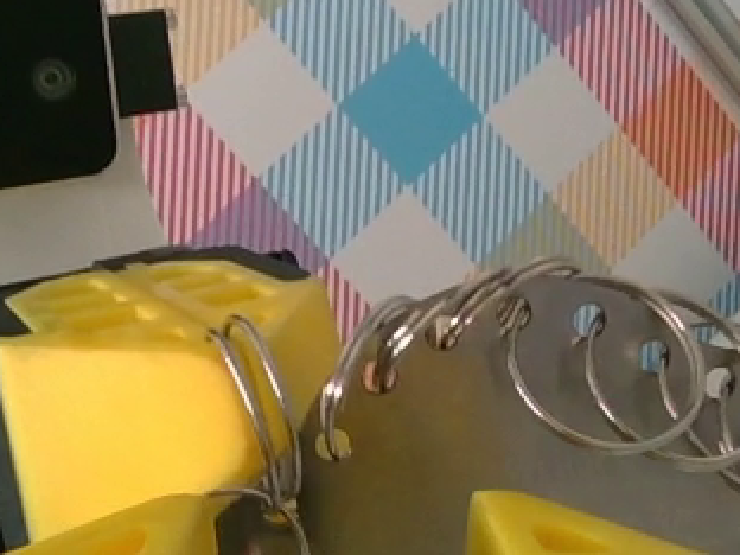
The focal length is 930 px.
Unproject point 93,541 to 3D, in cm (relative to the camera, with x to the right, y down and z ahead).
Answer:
(-2.4, 2.3, 8.1)

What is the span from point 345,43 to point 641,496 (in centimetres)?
64.8

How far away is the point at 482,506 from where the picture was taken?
8.8 cm

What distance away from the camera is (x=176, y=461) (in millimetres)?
113

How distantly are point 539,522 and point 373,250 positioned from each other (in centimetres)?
66.9

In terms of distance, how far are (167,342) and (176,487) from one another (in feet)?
0.058

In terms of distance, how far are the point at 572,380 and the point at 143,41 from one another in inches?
4.64

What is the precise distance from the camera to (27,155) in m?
0.180

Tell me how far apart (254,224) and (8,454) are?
23.90 inches

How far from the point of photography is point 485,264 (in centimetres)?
78.0

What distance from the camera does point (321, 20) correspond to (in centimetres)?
72.5

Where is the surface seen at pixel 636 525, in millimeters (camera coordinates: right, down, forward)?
(33, 31, 122)

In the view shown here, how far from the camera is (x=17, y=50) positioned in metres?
0.174

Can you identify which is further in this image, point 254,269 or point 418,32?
point 418,32

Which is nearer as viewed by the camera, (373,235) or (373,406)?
(373,406)

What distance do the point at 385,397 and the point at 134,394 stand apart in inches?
1.25

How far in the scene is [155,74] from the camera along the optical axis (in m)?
0.194

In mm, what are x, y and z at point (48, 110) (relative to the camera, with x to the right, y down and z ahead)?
(-64, -33, 180)

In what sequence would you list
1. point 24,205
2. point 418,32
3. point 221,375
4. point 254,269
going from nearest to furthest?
point 221,375, point 254,269, point 24,205, point 418,32

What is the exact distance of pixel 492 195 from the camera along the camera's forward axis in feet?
2.544

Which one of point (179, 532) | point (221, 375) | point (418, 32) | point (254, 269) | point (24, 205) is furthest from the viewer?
point (418, 32)

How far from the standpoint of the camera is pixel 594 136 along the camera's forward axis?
2.609ft

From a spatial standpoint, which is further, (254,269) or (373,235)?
(373,235)
